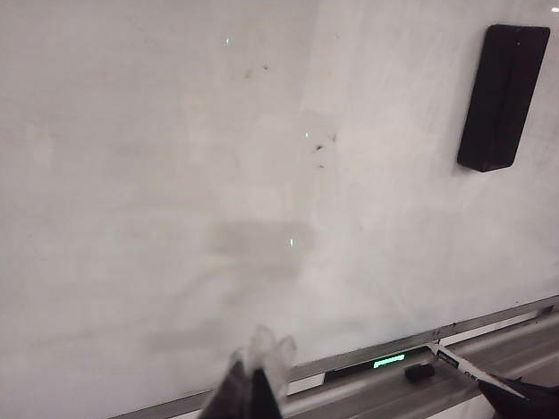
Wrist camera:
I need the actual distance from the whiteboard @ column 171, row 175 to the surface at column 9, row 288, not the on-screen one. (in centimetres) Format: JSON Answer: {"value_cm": 11.7}
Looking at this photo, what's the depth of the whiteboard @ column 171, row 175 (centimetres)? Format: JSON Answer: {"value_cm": 26.4}
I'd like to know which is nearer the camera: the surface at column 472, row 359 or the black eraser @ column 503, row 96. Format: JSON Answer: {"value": "black eraser @ column 503, row 96"}
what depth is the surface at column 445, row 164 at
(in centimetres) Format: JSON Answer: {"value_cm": 38.6}
